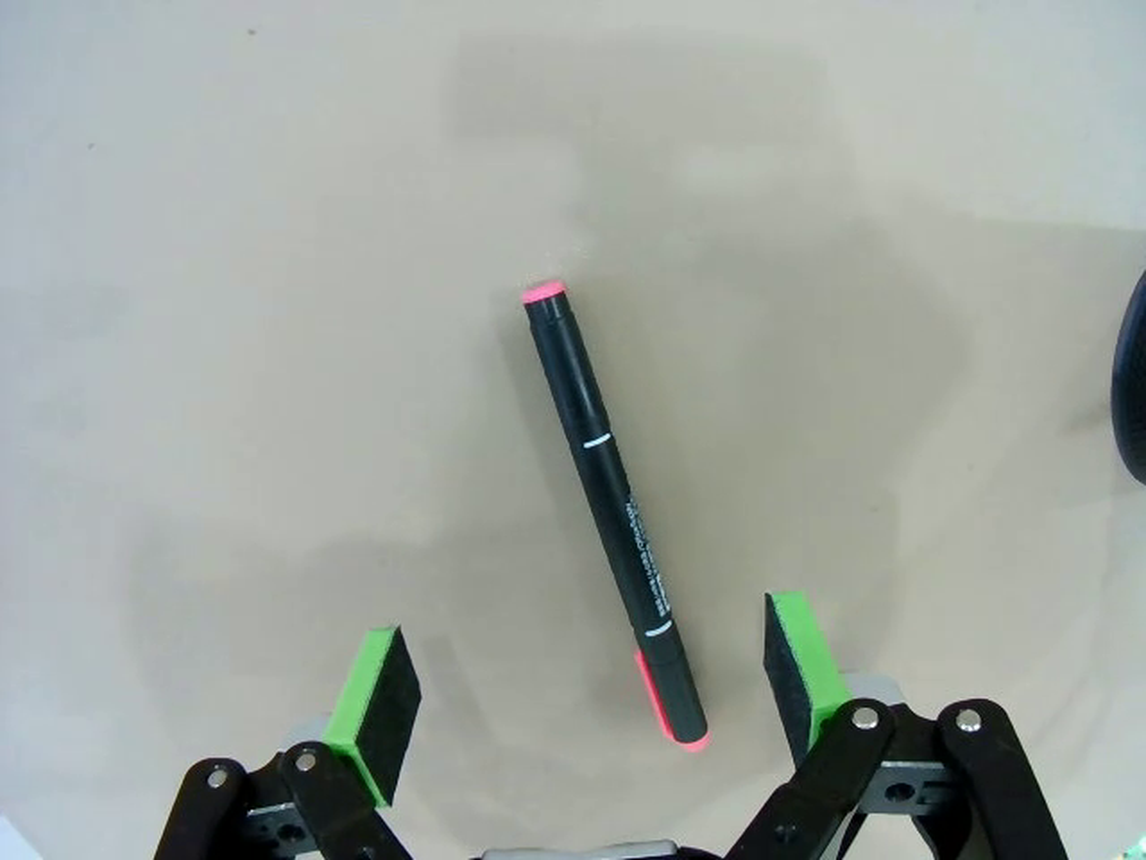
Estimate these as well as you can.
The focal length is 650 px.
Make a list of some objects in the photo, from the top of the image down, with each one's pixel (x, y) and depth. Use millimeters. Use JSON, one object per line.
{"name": "black rounded object", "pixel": [1128, 377], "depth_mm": 130}
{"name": "black marker pen", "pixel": [582, 414], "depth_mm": 138}

